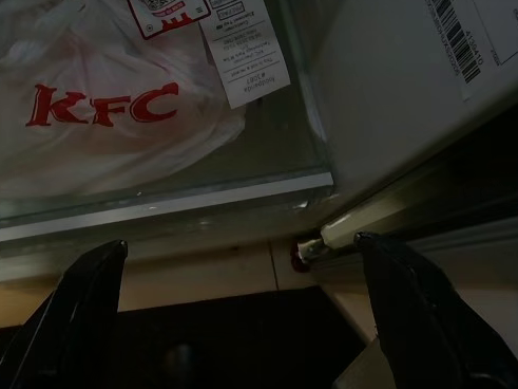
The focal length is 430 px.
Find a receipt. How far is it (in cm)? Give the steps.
Pixel: (214, 13)
Opposite edges: (200, 24), (262, 0)
Size in the image = sqrt((262 - 200)^2 + (24 - 0)^2) = 66 px
Real size: about 5.1 cm
Distance from the camera = focal length * real size / size in the image = 430 * 5.1 / 66 = 33.2 cm
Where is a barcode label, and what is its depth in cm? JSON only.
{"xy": [458, 2], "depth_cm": 16.0}
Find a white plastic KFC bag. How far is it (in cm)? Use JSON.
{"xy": [78, 97], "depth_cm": 30.4}
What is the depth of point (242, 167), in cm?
37.5
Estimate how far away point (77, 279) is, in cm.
8.7
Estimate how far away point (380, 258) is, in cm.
10.0
